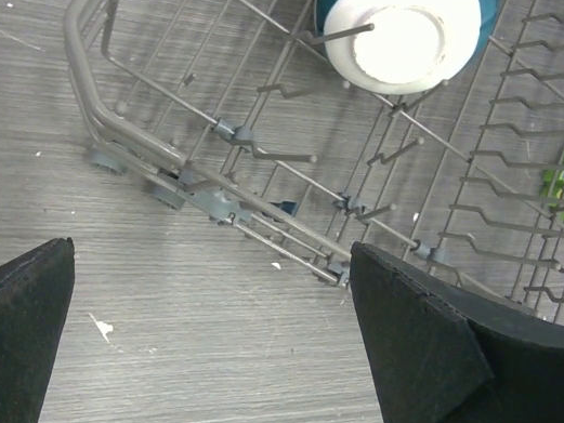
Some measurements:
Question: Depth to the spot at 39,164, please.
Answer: 29.4 cm.

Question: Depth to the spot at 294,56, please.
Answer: 38.1 cm.

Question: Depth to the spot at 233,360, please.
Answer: 35.5 cm.

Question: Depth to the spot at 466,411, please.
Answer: 8.6 cm.

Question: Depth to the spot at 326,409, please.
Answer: 39.0 cm.

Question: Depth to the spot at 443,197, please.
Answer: 44.7 cm.

